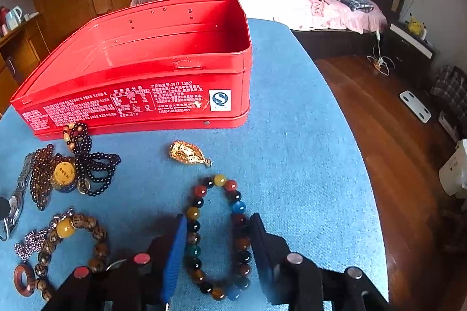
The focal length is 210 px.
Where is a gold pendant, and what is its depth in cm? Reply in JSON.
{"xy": [183, 152], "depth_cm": 14.4}
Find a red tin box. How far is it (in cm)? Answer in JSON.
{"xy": [165, 64], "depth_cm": 11.4}
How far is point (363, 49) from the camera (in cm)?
120.1
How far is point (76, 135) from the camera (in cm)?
15.0
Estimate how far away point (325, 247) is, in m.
0.112
